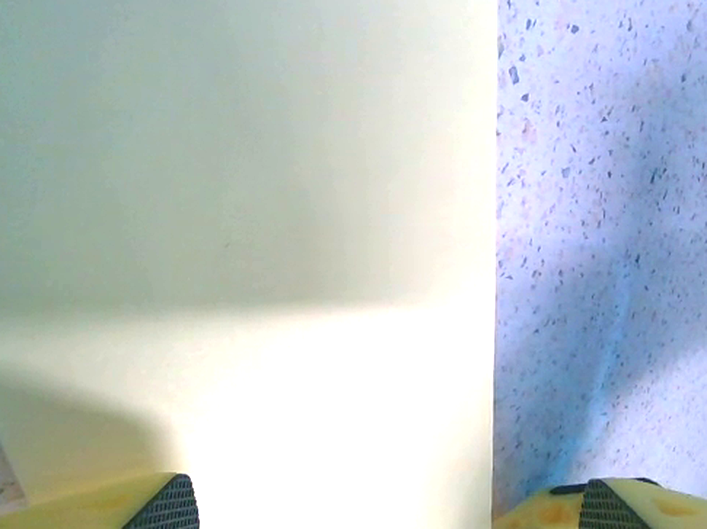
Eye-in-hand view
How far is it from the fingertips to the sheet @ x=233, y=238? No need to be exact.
5 cm.
